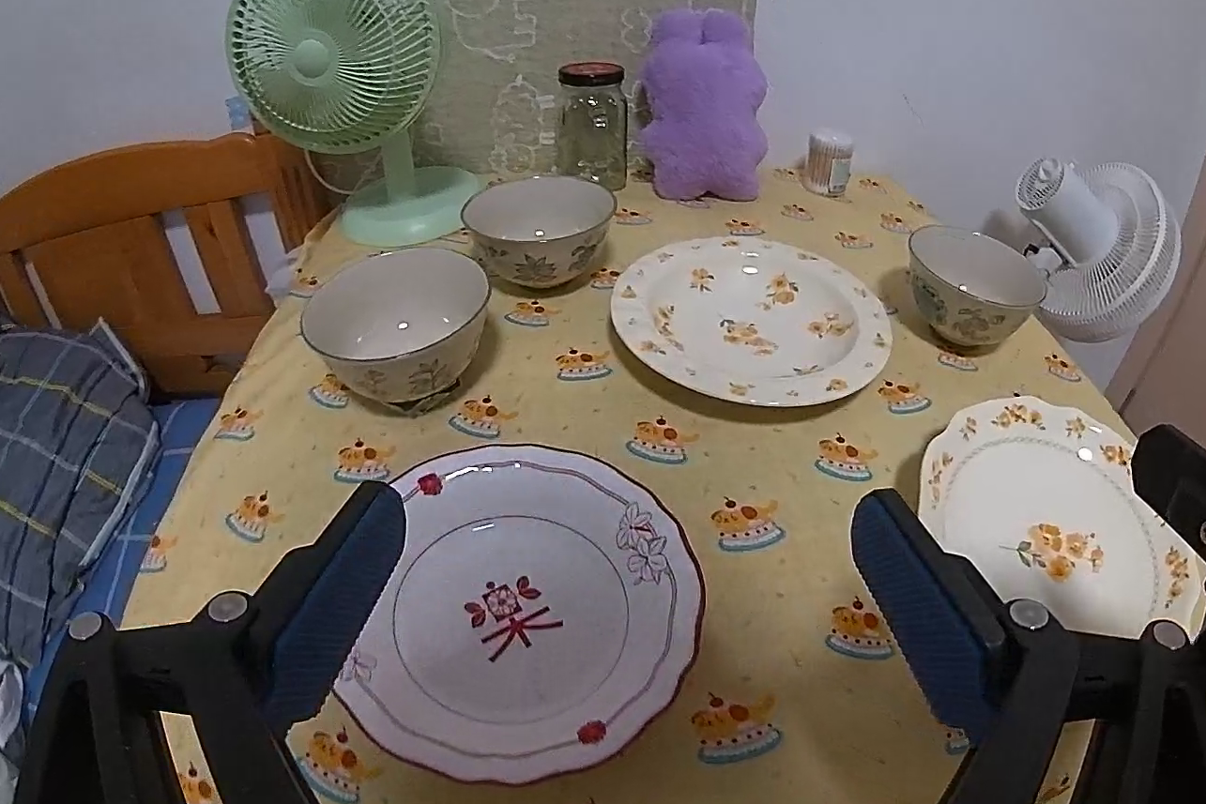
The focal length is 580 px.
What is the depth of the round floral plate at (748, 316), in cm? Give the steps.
Real size: about 20.0 cm
Opposite edges: (620, 277), (883, 365)
Size in pixels = sqrt((883 - 620)^2 + (365 - 277)^2) = 277 px
Depth = focal length * real size / size in pixels = 580 * 20.0 / 277 = 41.9 cm
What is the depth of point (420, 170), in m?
0.64
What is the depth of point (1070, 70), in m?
0.65
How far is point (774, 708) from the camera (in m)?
0.21
